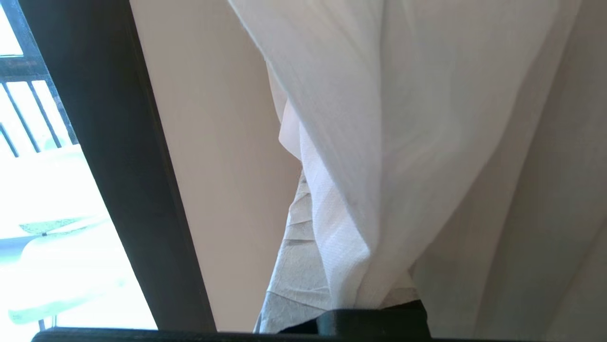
Query: Let me know whether pixel (197,180) is farther from the camera than 70 cm.
Result: no
Query: Depth of pixel (77,94) from the viewer? Round it. Use a full sentence.
Result: The range from the camera to pixel (77,94) is 31 cm.
Query: What distance separates pixel (77,100) from pixel (49,39)? Round it. Use a full sentence.
Result: Measured in 3D, the distance from pixel (77,100) to pixel (49,39) is 6 cm.
Query: How far into the scene is pixel (148,274), counting from the camera? Round it. Use a full sentence.
Result: Seen from the camera, pixel (148,274) lies at a depth of 44 cm.
